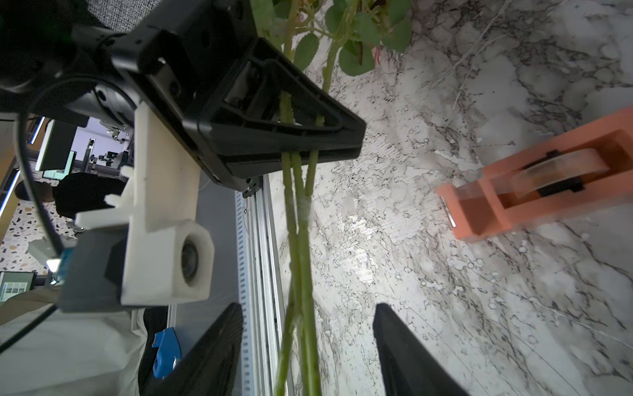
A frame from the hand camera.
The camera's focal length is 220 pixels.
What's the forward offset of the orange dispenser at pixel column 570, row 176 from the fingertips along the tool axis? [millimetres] Around 71 mm to go.
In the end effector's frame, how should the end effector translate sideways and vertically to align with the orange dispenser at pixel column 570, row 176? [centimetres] Move the gripper 16.9 cm to the right and 3.2 cm up.
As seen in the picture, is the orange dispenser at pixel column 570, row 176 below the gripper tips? No.
